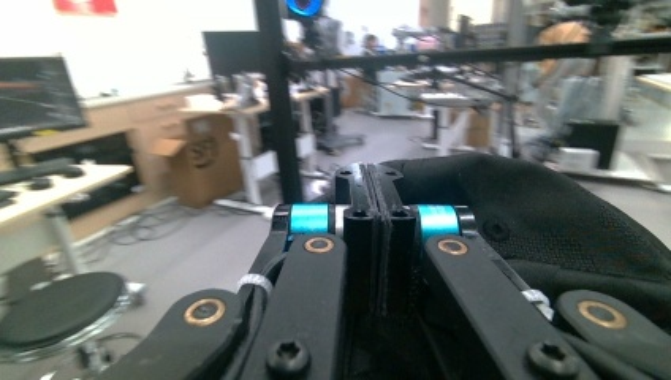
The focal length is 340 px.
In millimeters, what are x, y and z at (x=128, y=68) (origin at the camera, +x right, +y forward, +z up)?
(-1560, 2572, 915)

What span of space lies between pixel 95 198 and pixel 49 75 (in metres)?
1.10

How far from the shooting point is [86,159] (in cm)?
215.6

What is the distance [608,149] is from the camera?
249.3cm

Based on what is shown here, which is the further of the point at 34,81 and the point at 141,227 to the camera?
the point at 141,227

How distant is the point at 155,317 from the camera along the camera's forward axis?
1.50 meters

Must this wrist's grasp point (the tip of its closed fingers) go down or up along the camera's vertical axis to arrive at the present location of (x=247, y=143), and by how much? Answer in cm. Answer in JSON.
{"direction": "up", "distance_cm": 31.9}

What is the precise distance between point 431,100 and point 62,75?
1.57m

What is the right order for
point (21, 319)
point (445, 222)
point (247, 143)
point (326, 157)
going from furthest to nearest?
point (326, 157), point (247, 143), point (21, 319), point (445, 222)

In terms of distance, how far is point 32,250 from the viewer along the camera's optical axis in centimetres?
147.7

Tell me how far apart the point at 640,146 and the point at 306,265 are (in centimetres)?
411.7

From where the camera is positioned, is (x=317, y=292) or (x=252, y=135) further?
(x=252, y=135)

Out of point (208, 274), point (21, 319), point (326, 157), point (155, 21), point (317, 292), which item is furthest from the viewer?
point (326, 157)

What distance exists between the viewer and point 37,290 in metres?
1.03

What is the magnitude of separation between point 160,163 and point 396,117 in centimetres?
356.1

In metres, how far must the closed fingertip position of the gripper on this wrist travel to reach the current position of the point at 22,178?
1.68

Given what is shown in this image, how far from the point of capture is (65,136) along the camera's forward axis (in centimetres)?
203.8

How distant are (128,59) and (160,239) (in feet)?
4.70

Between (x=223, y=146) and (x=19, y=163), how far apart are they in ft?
4.28

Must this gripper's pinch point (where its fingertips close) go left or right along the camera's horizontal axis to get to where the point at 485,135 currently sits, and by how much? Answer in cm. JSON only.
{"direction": "right", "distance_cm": 146.3}

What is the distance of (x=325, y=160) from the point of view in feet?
11.48

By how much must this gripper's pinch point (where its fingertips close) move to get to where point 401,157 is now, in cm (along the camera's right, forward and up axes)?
(65.1, 336.7, 33.7)

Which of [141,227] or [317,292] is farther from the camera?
[141,227]

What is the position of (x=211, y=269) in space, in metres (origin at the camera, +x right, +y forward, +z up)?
(-0.665, 1.830, -0.426)

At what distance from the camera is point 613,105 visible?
2621mm

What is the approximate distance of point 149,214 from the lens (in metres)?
2.52

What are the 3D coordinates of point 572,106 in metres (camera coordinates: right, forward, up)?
(1.902, 2.743, 0.671)
